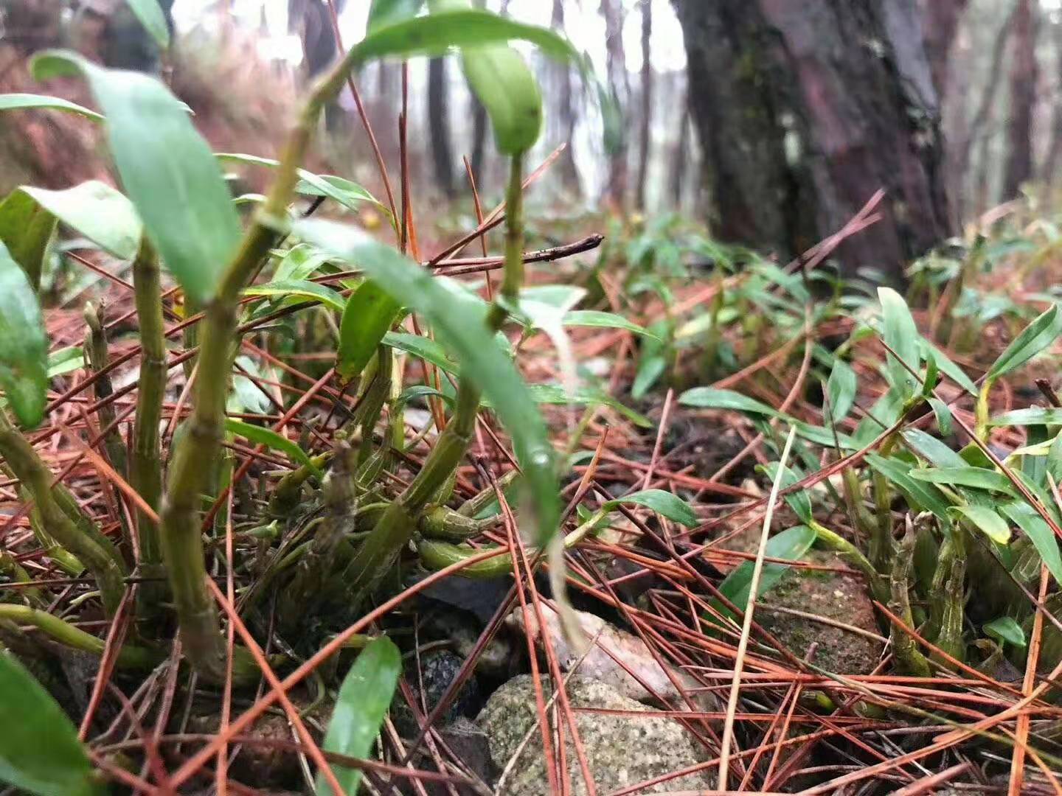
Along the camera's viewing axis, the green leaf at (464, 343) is 116 millimeters out.
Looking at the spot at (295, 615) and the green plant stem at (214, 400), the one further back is the spot at (295, 615).
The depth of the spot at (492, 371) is 115 millimeters.
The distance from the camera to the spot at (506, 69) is 132 millimeters.
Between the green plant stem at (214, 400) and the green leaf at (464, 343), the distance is 44 millimeters.
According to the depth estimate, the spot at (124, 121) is 120 millimeters from the camera.
